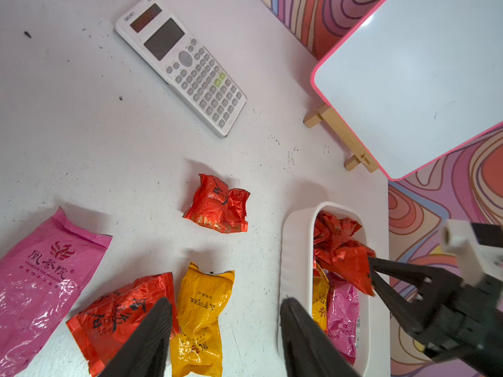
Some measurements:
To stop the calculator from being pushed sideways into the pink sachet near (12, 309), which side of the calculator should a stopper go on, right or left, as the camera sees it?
Left.
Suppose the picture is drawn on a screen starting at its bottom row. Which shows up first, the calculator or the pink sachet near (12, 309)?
The pink sachet.
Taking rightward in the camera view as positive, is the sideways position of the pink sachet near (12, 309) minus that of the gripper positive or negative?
Negative.
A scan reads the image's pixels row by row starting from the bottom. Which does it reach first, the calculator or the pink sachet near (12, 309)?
The pink sachet.
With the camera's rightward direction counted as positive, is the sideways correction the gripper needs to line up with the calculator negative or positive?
Negative.
